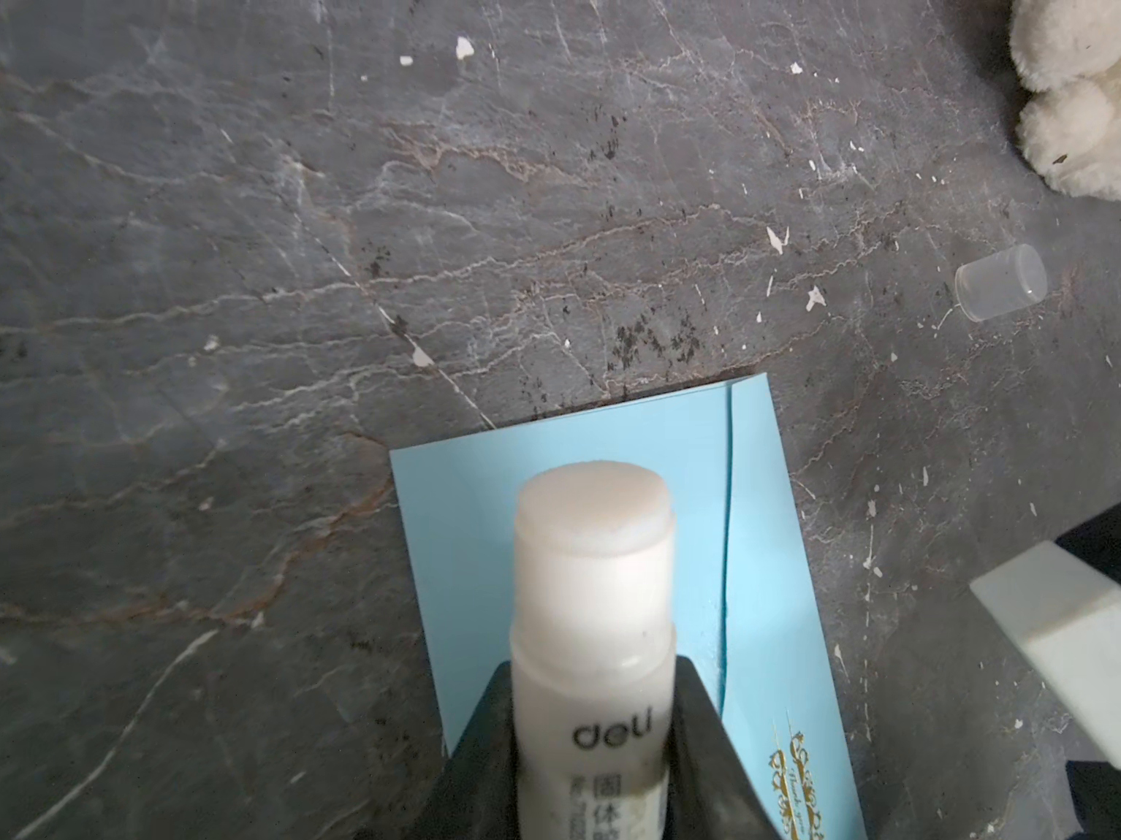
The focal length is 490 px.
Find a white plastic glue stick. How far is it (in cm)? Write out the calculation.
Location: (593, 546)
Edges: (512, 669), (674, 669)
Size in pixels = 674 - 512 = 162 px
Physical size ≈ 2.2 cm
Distance = focal length * physical size / size in pixels = 490 * 2.2 / 162 = 6.7 cm
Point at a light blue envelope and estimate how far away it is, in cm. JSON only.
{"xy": [705, 433], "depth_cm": 14.2}
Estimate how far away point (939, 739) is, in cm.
17.0
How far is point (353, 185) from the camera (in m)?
0.108
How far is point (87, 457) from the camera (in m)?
0.081
